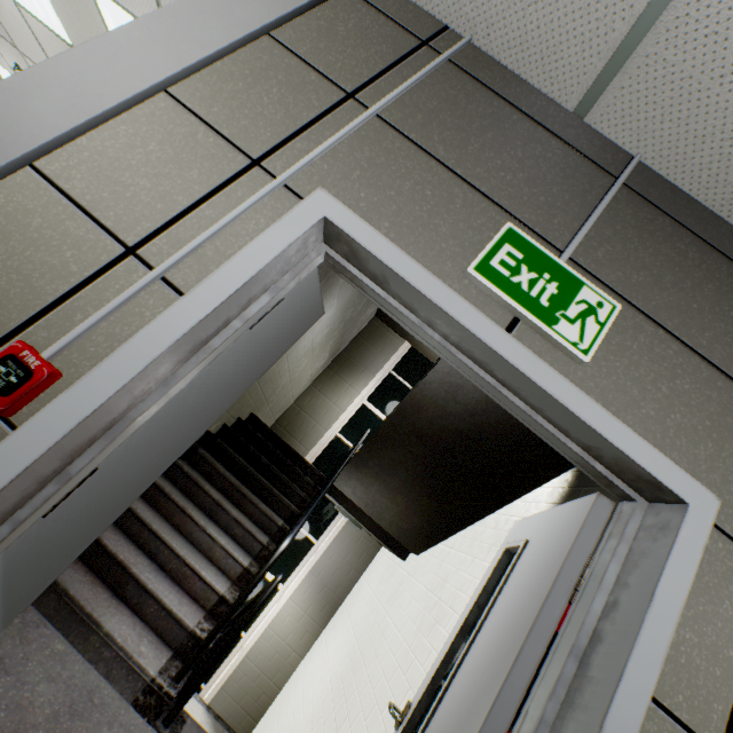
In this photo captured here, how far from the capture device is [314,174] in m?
1.26

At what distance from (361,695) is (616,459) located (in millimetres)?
3906

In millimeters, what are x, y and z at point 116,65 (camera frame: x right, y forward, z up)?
(-846, 1239, 1017)

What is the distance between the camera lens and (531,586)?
131 centimetres

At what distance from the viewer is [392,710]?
5.44 feet

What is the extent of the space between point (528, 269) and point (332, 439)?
253 inches

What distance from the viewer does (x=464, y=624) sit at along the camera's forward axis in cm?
177

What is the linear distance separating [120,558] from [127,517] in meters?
0.43

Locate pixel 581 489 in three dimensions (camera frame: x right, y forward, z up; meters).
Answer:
(1.72, 2.93, -0.98)

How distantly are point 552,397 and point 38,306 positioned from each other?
1458 millimetres

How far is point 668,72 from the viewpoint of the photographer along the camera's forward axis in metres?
1.31

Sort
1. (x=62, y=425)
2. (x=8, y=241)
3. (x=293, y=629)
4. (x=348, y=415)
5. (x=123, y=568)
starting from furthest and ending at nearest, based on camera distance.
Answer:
(x=348, y=415), (x=293, y=629), (x=123, y=568), (x=8, y=241), (x=62, y=425)

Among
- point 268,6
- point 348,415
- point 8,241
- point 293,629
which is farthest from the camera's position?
point 348,415

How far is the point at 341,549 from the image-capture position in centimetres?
651

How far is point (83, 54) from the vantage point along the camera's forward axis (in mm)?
1233

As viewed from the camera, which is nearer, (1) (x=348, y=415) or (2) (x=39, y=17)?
(2) (x=39, y=17)

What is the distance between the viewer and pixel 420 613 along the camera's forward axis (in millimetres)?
3721

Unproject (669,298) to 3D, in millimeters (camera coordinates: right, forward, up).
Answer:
(1091, 1320, 245)

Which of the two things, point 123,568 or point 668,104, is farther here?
point 123,568

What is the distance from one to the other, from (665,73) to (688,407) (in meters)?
1.19

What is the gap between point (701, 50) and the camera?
4.00 ft

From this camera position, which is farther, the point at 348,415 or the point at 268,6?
the point at 348,415

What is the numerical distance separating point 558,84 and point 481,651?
2281mm
